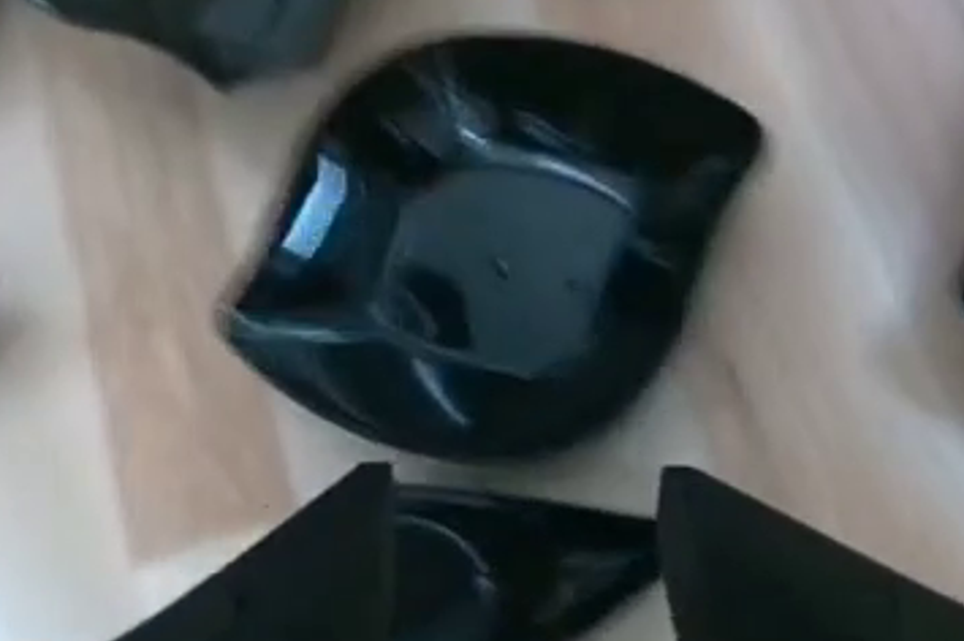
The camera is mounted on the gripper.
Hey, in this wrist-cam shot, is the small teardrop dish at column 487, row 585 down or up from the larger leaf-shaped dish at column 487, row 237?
down

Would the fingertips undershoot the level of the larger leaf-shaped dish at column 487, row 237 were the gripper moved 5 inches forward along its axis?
no

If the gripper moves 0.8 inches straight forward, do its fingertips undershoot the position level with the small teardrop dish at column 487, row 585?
yes

